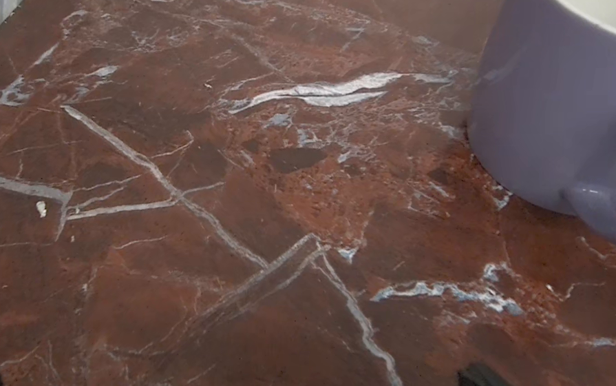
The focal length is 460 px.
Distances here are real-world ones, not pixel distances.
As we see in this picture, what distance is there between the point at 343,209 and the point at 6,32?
0.776ft

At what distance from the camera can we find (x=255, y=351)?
0.18 m

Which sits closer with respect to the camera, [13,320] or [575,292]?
[13,320]

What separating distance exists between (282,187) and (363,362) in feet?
0.25

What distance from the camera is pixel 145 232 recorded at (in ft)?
0.65

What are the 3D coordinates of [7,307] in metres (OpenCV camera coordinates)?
(-0.120, 0.043, 0.174)

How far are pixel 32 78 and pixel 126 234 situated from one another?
0.12m

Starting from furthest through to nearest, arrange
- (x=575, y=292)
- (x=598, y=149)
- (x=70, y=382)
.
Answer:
(x=575, y=292) → (x=598, y=149) → (x=70, y=382)

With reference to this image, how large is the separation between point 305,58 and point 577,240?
0.15m

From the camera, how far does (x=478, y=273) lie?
0.21m

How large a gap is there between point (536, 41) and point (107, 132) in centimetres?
19.4

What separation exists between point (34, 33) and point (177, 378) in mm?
224

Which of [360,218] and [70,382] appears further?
[360,218]

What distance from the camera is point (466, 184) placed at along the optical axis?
232 millimetres

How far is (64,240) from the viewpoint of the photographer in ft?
0.63

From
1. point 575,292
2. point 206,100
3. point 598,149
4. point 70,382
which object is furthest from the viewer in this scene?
point 206,100

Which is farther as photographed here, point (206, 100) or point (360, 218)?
point (206, 100)

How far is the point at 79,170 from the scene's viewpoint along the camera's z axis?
213 millimetres

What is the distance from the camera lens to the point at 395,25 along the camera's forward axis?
0.30m

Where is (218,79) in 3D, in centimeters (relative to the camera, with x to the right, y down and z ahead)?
(-5.2, -6.1, 25.6)

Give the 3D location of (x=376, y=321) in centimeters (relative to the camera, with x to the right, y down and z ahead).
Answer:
(2.4, 4.4, 19.1)

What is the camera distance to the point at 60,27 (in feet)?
0.89

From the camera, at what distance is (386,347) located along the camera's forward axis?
0.611ft
